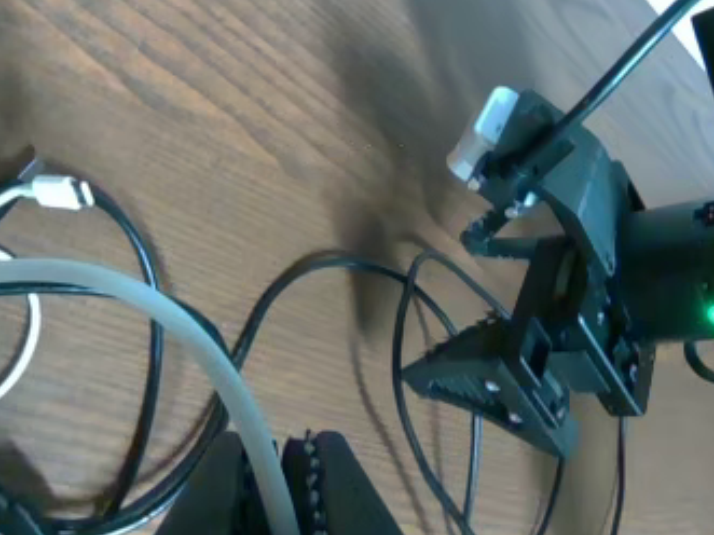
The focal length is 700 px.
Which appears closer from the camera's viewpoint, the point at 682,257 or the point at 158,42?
the point at 682,257

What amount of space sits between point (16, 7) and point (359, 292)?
0.222 m

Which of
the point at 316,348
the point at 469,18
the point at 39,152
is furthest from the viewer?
the point at 469,18

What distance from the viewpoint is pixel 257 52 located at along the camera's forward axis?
1.131 feet

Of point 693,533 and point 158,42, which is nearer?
point 158,42

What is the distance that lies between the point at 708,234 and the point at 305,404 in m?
0.196

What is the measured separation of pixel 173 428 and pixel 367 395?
0.409ft

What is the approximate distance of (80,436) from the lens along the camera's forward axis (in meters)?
0.269

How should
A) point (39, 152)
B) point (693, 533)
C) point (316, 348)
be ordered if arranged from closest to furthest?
point (39, 152) < point (316, 348) < point (693, 533)

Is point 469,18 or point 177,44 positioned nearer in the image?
point 177,44

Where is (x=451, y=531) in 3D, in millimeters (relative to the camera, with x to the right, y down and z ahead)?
(55, 159, 442)

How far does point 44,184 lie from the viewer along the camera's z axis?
0.254 metres

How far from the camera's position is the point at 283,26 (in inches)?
14.10

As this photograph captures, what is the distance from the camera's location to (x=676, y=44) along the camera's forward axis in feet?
2.532

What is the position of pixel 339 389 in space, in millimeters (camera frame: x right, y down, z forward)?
(-10, 64, 377)

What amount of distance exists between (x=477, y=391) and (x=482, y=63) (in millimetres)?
264

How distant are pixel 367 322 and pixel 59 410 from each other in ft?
0.591

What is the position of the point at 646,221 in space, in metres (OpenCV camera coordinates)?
(0.117, -0.020, 0.300)

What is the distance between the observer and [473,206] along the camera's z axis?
477 millimetres

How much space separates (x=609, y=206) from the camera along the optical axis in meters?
0.307

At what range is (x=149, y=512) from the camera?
0.938 ft

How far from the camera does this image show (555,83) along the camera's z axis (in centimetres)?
57.2

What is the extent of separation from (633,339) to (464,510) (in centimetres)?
19.6
